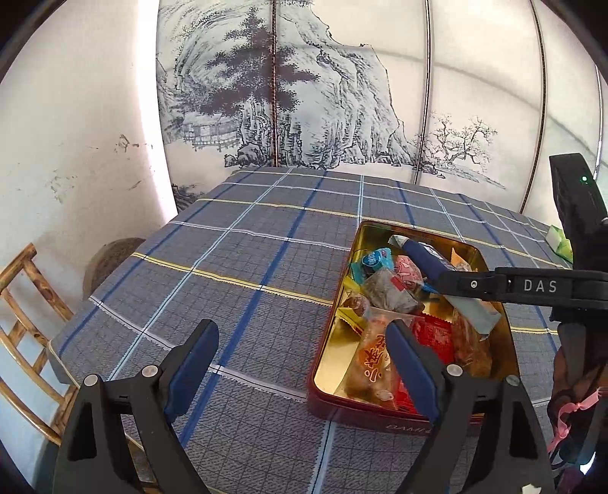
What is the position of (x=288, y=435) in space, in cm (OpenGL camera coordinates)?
(-1.1, -13.3, -13.9)

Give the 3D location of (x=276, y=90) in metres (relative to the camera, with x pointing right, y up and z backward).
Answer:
(-0.083, 0.543, -0.610)

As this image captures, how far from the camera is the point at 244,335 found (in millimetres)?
215

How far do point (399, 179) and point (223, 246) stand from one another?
2.158 ft

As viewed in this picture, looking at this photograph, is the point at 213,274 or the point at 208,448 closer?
the point at 208,448

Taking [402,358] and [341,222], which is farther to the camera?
[341,222]

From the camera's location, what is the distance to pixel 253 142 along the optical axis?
73.6 cm

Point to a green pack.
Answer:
(559,243)

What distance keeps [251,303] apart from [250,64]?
0.76m

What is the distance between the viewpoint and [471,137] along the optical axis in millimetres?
563

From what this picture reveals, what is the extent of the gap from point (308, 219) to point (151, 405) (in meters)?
0.38

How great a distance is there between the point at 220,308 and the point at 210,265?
83mm

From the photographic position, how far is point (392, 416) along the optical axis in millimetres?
113

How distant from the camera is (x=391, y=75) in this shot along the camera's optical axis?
0.53 metres

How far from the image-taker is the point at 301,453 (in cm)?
12.8

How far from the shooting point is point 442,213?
0.46 metres

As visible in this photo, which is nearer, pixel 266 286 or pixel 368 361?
pixel 368 361

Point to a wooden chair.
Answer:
[23,327]

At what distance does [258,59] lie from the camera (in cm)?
54.3
